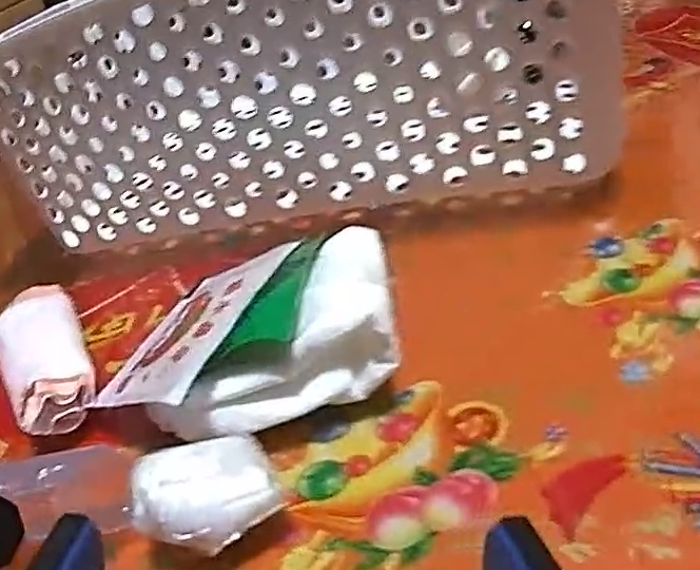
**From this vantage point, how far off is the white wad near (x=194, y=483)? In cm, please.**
14.4

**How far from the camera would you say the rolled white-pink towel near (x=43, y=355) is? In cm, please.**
20.4

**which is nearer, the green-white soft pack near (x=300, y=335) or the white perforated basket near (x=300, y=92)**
green-white soft pack

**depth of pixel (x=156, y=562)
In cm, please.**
16.0

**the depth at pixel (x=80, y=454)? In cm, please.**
17.0

